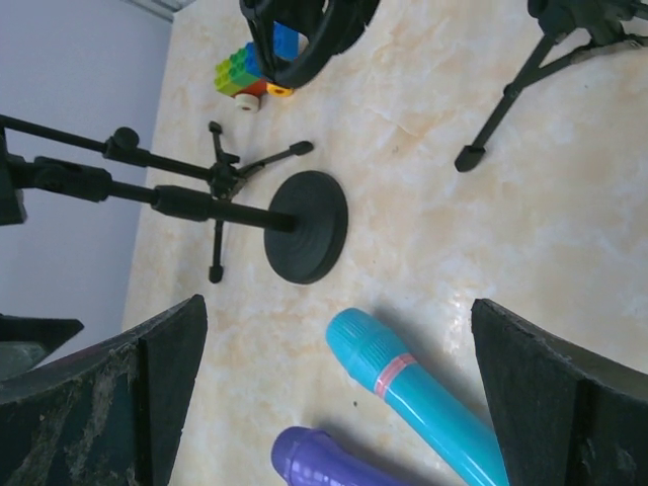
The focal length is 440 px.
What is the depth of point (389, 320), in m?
0.35
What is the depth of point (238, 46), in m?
0.58
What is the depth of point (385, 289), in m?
0.35
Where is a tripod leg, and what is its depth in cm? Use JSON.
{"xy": [471, 156], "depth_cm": 29.8}
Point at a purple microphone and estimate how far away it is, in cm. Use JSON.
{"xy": [313, 463], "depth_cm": 33.1}
